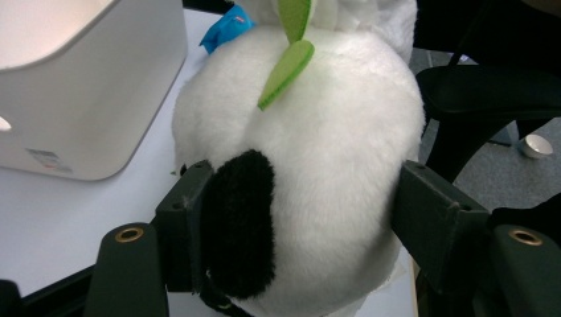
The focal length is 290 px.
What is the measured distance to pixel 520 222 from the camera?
1.220ft

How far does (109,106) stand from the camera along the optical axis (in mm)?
250

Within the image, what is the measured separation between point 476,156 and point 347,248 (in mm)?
1465

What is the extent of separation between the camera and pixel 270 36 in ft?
0.41

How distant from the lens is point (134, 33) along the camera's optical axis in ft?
0.85

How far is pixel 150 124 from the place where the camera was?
33.8cm

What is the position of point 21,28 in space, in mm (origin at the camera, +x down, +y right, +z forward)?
(-171, -338, 374)

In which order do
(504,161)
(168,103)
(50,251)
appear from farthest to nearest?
(504,161) > (168,103) > (50,251)

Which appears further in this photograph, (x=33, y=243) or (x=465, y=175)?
(x=465, y=175)

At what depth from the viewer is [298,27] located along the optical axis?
9.1 centimetres

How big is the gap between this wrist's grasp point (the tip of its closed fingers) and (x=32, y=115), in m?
0.21

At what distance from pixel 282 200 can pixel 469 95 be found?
392 millimetres

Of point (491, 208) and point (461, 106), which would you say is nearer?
point (461, 106)

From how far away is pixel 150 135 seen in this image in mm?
330

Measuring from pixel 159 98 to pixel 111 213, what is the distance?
0.14m

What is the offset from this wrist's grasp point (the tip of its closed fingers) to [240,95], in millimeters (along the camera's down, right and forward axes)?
(-33, -26, 5)

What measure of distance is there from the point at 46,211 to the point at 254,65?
27.3 cm

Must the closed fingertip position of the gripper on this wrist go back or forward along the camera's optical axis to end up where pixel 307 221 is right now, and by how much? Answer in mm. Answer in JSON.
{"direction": "back", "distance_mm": 26}

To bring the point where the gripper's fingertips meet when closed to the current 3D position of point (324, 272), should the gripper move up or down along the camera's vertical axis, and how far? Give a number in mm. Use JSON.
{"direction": "down", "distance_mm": 28}

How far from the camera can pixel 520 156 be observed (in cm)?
130.0

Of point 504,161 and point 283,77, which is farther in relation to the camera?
point 504,161

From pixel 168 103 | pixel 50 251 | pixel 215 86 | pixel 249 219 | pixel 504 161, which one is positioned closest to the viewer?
pixel 249 219

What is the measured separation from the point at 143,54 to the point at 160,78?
0.05m

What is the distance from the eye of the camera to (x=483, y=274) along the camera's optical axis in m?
0.07

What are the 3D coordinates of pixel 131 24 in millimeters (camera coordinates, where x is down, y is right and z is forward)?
(-119, -132, 252)

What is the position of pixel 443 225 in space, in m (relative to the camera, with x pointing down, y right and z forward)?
(0.017, 0.041, 0.072)

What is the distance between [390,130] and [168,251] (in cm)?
7.5
